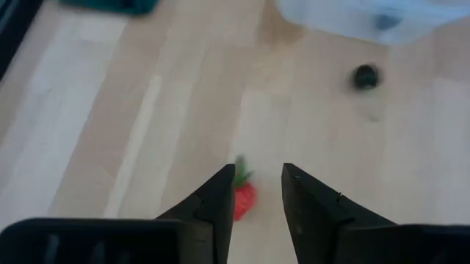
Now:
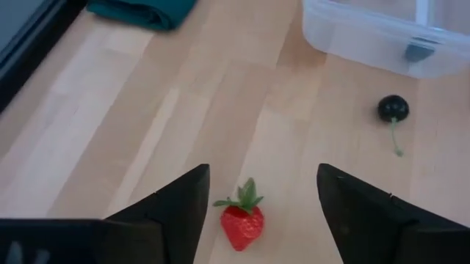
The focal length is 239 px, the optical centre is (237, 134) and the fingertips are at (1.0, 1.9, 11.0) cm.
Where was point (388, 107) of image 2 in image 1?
[361, 77]
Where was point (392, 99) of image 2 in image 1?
[363, 70]
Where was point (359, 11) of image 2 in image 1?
out of view
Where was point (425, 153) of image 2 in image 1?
[397, 116]
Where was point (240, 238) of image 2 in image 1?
[238, 210]
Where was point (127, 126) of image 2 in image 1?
[114, 118]
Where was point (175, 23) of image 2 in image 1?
[149, 6]
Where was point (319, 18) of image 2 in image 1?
out of view
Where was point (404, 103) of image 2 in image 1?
[373, 73]
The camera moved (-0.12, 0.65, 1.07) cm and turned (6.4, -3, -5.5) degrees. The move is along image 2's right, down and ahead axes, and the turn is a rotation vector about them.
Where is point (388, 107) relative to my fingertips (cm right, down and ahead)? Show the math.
In image 1: (361, 77)
Lens distortion: small
With the camera's turn undone = (361, 77) rotated by (-6.4, 3, 5.5) degrees = (379, 116)
Disparity in x = 379 - 388 = -9 px, too small to triangulate
Depth ≈ 21.4 cm
Right of the camera ≈ 13.8 cm
Down from the camera ≈ -2.5 cm
Offset = (right, down, depth) - fingertips = (13.8, -2.5, 21.4) - (1.0, 1.9, 11.0) = (12.8, -4.4, 10.4) cm
Between the fingers? no
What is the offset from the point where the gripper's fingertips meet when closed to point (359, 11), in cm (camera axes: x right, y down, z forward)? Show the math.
In image 1: out of view, so can't triangulate
Depth ≈ 18.4 cm
Right of the camera ≈ 9.6 cm
Down from the camera ≈ -9.6 cm
Offset = (right, down, depth) - fingertips = (9.6, -9.6, 18.4) - (1.0, 1.9, 11.0) = (8.6, -11.5, 7.4) cm
Between the fingers? no
